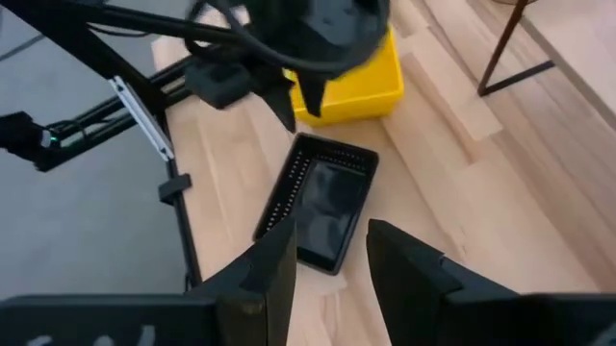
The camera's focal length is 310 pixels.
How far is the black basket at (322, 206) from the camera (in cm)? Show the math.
Physical size: about 11.8 cm
Edge pixels: (275, 184), (359, 216)
Size in the image = sqrt((359 - 275)^2 + (216 - 184)^2) = 90 px
Distance from the camera = focal length * physical size / size in the image = 310 * 11.8 / 90 = 40.6 cm
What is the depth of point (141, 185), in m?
1.670
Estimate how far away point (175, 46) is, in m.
0.625
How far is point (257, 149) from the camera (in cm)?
51.0
